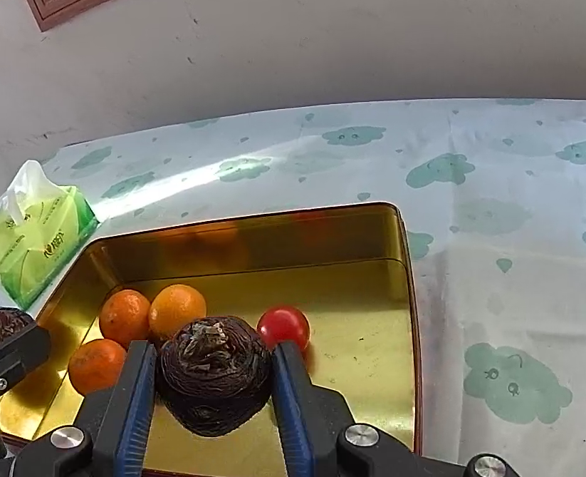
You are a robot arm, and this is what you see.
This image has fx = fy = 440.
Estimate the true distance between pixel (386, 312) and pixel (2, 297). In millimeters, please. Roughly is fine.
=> approx. 337 mm
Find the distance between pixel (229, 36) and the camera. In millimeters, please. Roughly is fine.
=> approx. 641 mm
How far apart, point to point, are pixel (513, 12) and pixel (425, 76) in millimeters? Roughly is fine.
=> approx. 164 mm
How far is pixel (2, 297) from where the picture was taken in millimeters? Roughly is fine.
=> approx. 342 mm
